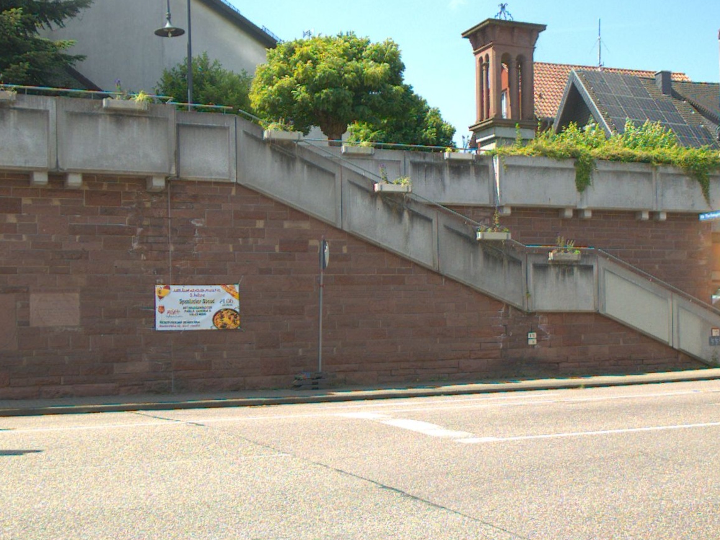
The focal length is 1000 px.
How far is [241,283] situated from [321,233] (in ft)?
6.55

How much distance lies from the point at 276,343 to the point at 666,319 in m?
10.0

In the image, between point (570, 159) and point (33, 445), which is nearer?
point (33, 445)

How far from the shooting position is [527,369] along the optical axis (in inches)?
907

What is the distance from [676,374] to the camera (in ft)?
74.2

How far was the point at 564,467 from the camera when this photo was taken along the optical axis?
9042 millimetres

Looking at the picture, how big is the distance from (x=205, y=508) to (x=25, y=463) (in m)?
3.24

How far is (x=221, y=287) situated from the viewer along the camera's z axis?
2033 cm

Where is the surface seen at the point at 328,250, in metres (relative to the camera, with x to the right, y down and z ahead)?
(-0.63, -0.38, 20.54)

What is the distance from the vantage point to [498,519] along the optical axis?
6.99 metres

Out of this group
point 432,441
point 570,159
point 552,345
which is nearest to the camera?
point 432,441

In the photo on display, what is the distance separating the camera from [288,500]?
304 inches

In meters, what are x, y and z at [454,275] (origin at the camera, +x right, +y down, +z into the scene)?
(2.10, 0.12, 22.28)

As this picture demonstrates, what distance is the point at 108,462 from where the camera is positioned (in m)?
9.93

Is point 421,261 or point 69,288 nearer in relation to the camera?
point 69,288

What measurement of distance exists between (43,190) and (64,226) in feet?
2.43

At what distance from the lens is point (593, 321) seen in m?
23.9

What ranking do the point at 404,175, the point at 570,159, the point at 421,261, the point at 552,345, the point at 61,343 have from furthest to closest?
the point at 570,159 → the point at 404,175 → the point at 552,345 → the point at 421,261 → the point at 61,343

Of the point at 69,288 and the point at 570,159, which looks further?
the point at 570,159

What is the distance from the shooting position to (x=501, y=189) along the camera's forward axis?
84.6 ft

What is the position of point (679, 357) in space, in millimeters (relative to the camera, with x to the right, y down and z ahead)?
(7989, 2091, 24820)

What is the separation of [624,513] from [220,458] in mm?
4393

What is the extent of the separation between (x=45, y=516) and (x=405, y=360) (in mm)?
14998
